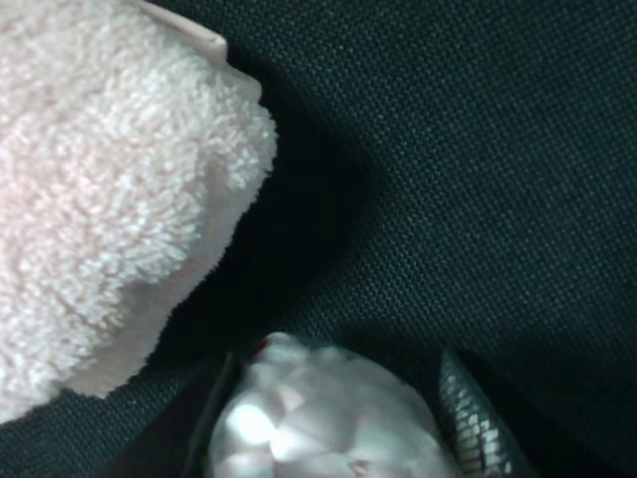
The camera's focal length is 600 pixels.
1. Need the closer of the surface at (295,173) and the fluffy towel located at (110,199) to the camera.
fluffy towel located at (110,199)
2. Which of these two is further from the camera: the surface at (463,103), the surface at (54,31)?
surface at (463,103)
3. How far from the surface at (478,56) is the fluffy towel located at (110,199)? (in metres) Digits only.
0.108
4. Checking: how far is the surface at (371,130) from my camera right now? (in metres) Digits only.
0.162
5. Camera distance of the surface at (368,108)? (in metres) Digits only.
0.161
6. Find the distance between the surface at (371,130) and the surface at (530,79). (in metres) Digits only.
0.043
